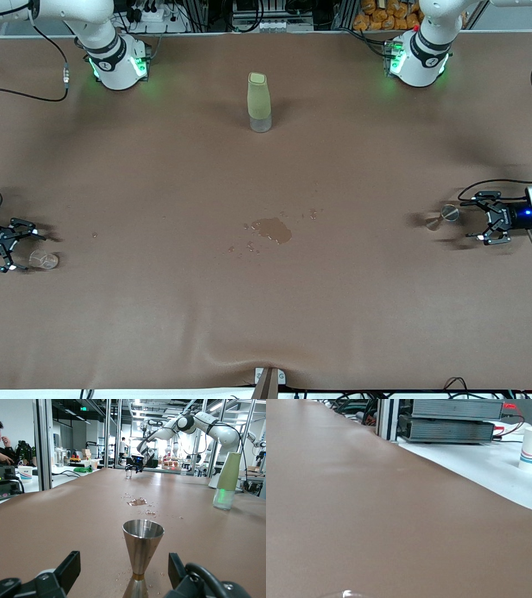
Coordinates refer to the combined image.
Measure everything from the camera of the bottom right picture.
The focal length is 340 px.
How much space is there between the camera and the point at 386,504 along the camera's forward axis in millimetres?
462

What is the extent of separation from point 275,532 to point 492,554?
0.766 feet

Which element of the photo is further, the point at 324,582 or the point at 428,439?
the point at 428,439

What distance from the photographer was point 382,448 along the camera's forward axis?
0.763m

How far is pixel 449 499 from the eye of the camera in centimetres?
50.6

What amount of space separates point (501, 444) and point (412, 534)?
730 millimetres

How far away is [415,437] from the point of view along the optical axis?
0.928 meters

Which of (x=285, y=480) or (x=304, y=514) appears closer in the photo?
(x=304, y=514)

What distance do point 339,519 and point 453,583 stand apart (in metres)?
0.164

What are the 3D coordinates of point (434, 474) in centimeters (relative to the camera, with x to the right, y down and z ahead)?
(6.3, -4.3, 62.1)

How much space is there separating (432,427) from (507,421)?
0.250 m

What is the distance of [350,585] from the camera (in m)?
0.280

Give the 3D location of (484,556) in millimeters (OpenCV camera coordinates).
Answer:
(87, 60, 357)

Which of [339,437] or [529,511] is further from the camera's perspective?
[339,437]

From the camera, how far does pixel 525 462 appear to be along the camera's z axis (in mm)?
754

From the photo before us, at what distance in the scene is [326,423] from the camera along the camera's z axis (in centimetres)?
103.9

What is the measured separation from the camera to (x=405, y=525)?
0.406m

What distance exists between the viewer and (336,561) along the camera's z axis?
12.32 inches

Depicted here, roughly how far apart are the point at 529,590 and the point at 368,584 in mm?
143

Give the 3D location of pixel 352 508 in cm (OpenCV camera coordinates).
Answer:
(-6.1, 1.4, 43.7)

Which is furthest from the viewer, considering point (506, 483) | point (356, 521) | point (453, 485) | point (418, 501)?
point (506, 483)

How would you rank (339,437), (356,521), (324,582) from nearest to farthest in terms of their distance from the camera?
1. (324,582)
2. (356,521)
3. (339,437)

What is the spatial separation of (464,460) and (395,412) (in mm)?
196
